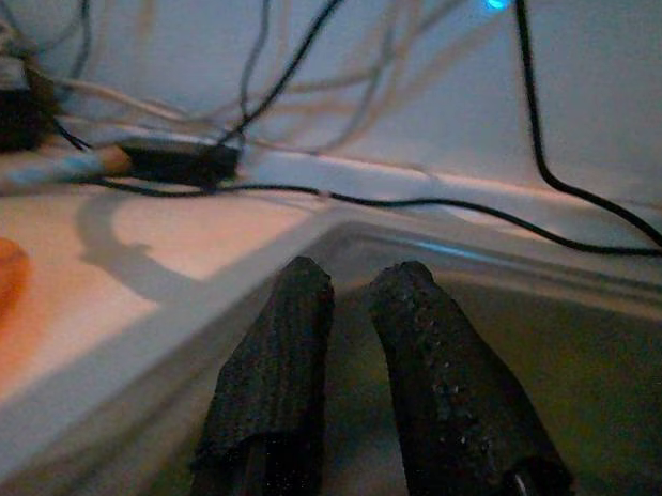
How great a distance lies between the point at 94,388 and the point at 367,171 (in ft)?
0.938

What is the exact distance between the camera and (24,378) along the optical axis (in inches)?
6.87

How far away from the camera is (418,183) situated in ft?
1.249

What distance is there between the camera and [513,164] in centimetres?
35.1

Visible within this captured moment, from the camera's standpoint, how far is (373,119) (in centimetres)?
37.9

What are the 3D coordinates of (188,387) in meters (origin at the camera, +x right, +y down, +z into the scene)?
(-0.059, 0.057, 0.175)

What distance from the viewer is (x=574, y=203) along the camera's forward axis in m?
0.335

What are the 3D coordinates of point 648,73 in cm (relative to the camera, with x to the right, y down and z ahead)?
(21.8, -12.0, 29.2)

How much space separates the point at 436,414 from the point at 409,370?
0.033 ft

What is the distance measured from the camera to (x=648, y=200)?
323 millimetres

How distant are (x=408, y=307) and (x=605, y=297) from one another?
10.08 inches

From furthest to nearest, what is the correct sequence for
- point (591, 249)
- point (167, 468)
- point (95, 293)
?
point (591, 249) > point (95, 293) > point (167, 468)

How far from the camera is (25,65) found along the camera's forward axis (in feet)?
1.586

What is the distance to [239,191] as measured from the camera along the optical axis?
0.409 meters

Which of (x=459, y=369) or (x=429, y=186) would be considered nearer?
(x=459, y=369)

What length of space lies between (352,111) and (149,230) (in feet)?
0.658

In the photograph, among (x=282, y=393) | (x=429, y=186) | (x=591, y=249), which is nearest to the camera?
(x=282, y=393)

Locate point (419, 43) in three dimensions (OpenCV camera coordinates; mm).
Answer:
(70, -162, 335)

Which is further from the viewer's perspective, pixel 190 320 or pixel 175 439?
pixel 190 320

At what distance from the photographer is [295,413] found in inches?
2.41

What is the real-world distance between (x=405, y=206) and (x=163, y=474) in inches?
11.65

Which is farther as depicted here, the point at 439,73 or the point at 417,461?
the point at 439,73
